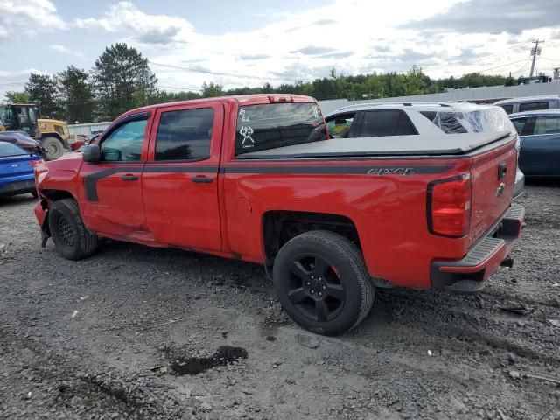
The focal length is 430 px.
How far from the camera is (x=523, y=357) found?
3.02m

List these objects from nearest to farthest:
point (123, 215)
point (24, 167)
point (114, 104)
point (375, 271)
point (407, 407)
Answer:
point (407, 407)
point (375, 271)
point (123, 215)
point (24, 167)
point (114, 104)

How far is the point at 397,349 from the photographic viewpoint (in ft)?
10.6

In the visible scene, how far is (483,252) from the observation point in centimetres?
296

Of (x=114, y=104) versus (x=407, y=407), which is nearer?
(x=407, y=407)

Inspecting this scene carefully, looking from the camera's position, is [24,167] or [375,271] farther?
[24,167]

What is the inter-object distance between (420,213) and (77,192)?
4.22m

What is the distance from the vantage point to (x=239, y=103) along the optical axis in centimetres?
399

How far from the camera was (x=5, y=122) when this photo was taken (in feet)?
76.7

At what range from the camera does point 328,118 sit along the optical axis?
7605 millimetres

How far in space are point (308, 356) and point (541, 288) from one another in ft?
8.09

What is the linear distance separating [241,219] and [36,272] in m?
3.22

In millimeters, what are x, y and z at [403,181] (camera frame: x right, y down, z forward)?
(799, -184, 2770)

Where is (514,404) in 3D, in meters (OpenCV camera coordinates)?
(1.39, 1.16, 2.55)

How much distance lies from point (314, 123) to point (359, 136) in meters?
2.36

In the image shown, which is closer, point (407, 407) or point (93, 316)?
point (407, 407)

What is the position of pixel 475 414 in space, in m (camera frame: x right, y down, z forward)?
(1.14, 1.19, 2.50)

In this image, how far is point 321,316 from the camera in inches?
134

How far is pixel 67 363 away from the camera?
3.26 meters

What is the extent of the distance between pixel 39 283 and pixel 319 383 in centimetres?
369

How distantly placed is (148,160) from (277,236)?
1671 mm

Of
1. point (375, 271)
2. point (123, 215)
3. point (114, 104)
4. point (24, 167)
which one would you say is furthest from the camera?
point (114, 104)

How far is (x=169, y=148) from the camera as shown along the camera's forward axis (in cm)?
434
